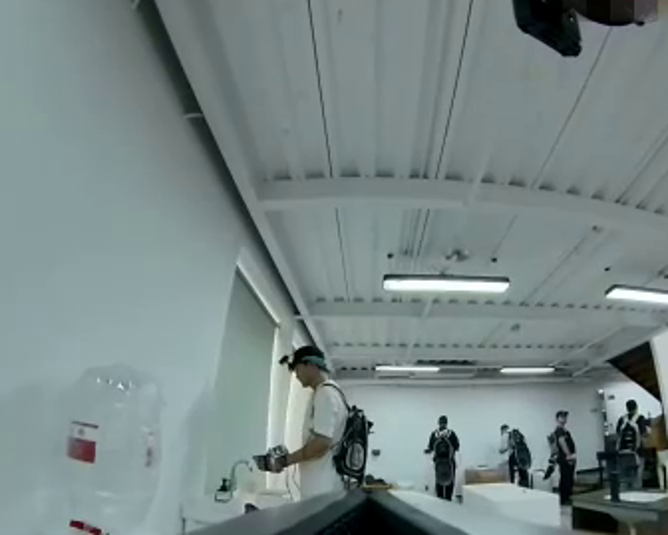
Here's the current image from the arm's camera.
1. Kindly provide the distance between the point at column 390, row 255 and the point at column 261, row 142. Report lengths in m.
about 1.586 metres
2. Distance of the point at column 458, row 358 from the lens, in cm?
about 424.7 centimetres
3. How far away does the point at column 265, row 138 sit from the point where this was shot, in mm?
about 1988 millimetres
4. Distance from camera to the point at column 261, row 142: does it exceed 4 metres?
no
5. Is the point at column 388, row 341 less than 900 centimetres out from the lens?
yes
